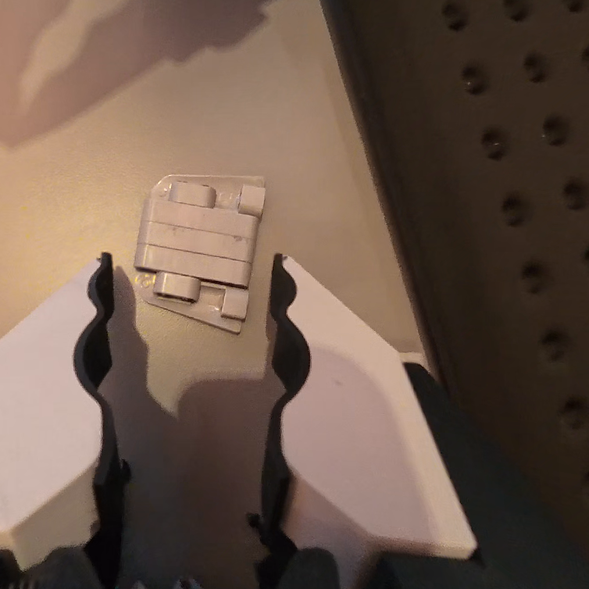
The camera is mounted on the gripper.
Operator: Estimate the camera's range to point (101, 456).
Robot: 6.7cm
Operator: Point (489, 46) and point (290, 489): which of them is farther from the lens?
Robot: Point (489, 46)
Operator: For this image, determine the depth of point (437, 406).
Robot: 8.9cm
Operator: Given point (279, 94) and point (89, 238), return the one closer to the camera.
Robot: Point (89, 238)
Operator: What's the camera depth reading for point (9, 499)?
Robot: 5.8cm
